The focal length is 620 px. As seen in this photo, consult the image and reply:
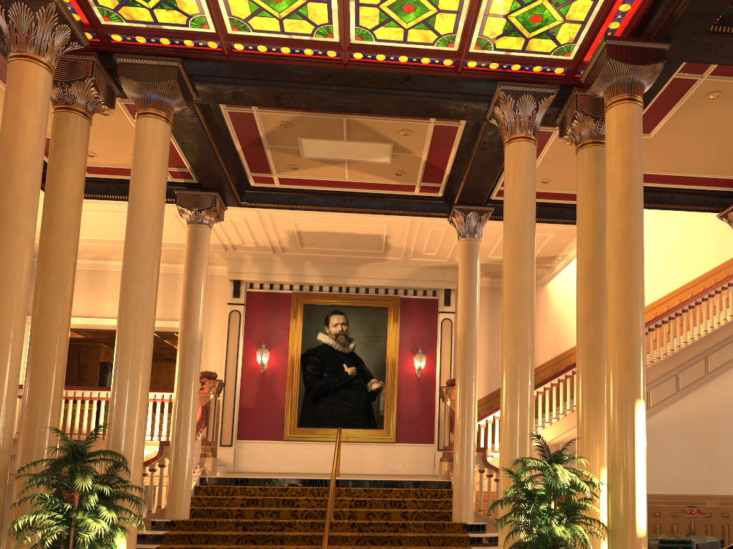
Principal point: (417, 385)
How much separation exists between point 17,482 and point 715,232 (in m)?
15.9

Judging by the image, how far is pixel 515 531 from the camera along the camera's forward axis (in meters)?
5.71

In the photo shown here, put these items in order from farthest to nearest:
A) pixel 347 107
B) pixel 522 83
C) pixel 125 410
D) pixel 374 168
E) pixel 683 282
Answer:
pixel 683 282 > pixel 374 168 > pixel 347 107 > pixel 522 83 > pixel 125 410

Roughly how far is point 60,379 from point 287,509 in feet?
13.5

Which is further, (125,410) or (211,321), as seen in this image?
(211,321)

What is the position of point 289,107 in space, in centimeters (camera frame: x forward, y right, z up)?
(722, -151, 322)

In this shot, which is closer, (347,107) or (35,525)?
(35,525)

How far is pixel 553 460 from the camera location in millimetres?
5732

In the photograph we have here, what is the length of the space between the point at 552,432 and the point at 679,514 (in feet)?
8.92

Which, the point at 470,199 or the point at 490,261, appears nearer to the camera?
the point at 470,199

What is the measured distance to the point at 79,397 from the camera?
10.4m

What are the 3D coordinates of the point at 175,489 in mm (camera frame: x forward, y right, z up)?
(9057, -3479, -1517)

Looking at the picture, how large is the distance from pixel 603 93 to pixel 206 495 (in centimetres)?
784

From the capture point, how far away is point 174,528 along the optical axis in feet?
29.4

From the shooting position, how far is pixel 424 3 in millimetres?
5920

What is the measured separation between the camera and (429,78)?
696 cm

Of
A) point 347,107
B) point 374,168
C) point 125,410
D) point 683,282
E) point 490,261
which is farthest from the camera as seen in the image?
point 683,282

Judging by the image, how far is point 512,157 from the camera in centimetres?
677

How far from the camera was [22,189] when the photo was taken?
214 inches

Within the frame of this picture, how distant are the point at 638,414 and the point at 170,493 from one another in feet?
21.9

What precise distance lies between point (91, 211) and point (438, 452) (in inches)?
338

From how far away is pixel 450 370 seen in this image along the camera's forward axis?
14528mm

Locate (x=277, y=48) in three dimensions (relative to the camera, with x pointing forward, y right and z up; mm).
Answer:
(6611, -1518, 3585)
